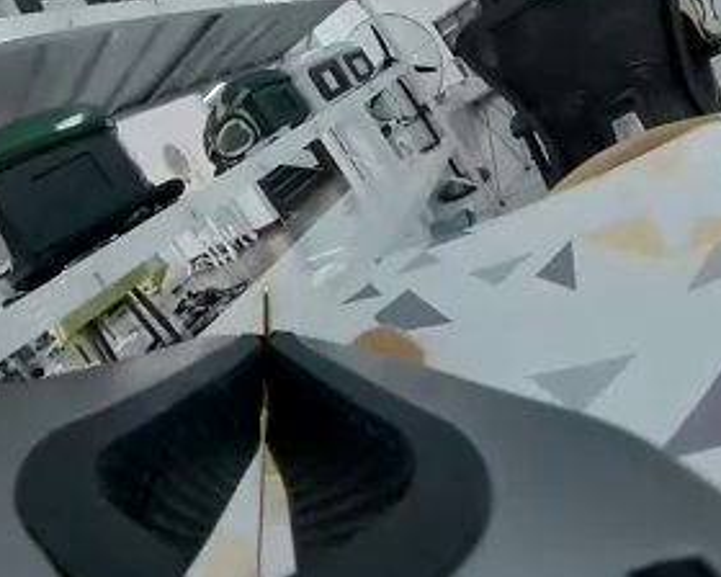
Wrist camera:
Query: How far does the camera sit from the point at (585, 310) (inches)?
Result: 13.2 in
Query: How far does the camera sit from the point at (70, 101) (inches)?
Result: 30.0 in
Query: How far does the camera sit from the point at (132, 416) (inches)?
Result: 2.7 in
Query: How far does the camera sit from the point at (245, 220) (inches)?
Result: 160.2 in
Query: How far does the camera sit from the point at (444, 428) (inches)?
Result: 3.3 in
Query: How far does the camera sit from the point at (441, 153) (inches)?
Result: 64.3 in
